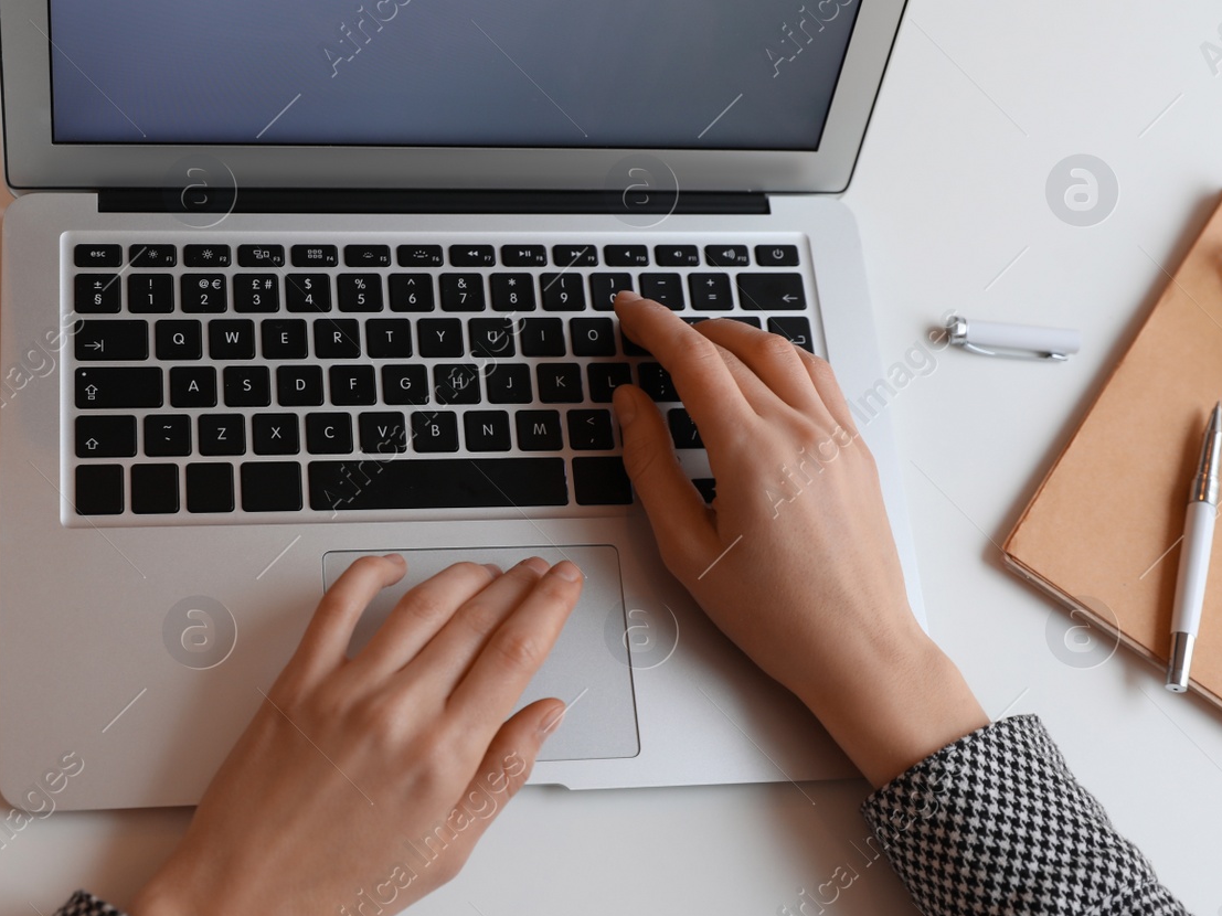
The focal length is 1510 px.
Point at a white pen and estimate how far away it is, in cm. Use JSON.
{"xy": [1197, 553], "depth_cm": 54.9}
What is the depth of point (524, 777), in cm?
49.3
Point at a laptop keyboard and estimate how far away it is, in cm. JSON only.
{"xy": [382, 371], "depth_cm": 54.6}
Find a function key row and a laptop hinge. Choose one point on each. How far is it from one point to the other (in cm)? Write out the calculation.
Function key row: at (426, 255), depth ≈ 57.0 cm
Laptop hinge: at (437, 198), depth ≈ 58.2 cm
Offset across the image ≈ 2.4 cm
Depth offset = 58.2 − 57.0 = 1.2 cm
Distance = √(offset across the image² + depth offset²) = √(2.4² + 1.2²) = 2.7 cm
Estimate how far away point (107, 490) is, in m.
0.519
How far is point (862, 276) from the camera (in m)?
0.597
